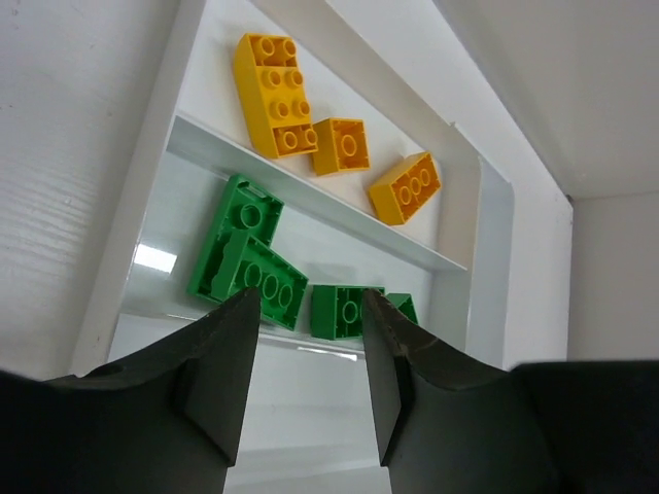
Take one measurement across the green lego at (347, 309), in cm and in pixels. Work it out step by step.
Actual span ≈ 3.0 cm
Edges: (346, 337), (348, 286)
Span in pixels = √((348 - 346)² + (337 - 286)²) = 51 px
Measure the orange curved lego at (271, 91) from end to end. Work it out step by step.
Actual span ≈ 6.2 cm
Edges: (258, 34), (287, 155)
Span in pixels = √((287 - 258)² + (155 - 34)²) = 124 px
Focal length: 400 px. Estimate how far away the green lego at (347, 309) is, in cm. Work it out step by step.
Distance from the camera = focal length · actual span / span in pixels = 400 · 3.0 / 51 = 23.5 cm
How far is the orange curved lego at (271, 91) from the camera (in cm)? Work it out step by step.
Distance from the camera = focal length · actual span / span in pixels = 400 · 6.2 / 124 = 20.0 cm
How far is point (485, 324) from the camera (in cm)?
38.0
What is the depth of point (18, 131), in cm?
14.9
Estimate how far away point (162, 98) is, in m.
0.169
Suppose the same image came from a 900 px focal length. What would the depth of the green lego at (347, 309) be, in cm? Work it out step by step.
Distance from the camera = focal length · actual span / span in pixels = 900 · 3.0 / 51 = 52.9 cm
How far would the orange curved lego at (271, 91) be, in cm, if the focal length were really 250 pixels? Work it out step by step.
Distance from the camera = focal length · actual span / span in pixels = 250 · 6.2 / 124 = 12.5 cm
